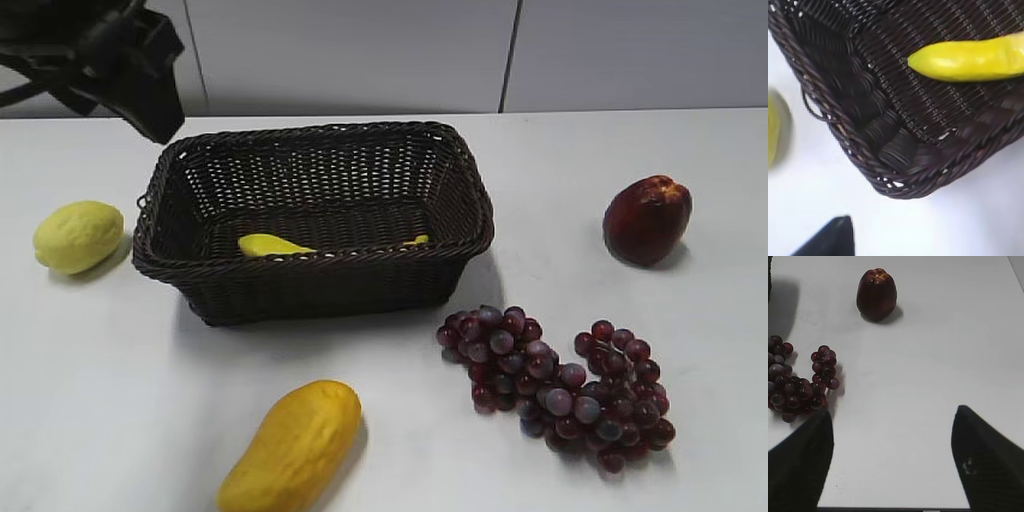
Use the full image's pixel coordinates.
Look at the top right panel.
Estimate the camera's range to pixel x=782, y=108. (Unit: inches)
approx. 15.9 inches
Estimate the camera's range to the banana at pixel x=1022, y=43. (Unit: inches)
approx. 12.2 inches
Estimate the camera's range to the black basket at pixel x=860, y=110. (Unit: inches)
approx. 12.4 inches
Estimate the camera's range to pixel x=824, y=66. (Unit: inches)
approx. 12.4 inches
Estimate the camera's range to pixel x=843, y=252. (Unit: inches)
approx. 4.2 inches
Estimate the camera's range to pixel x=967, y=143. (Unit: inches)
approx. 10.6 inches
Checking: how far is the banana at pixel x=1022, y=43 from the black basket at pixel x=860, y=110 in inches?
approx. 5.5 inches
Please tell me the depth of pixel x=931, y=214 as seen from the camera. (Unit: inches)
approx. 14.4 inches
